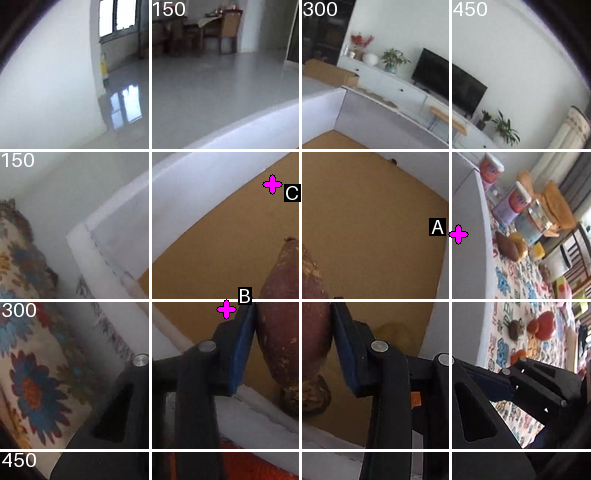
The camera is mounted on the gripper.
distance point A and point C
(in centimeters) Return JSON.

{"answer_cm": 27.8}

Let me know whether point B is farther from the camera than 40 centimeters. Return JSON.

{"answer": false}

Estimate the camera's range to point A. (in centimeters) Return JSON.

{"answer_cm": 26.9}

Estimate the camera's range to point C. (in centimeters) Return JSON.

{"answer_cm": 29.6}

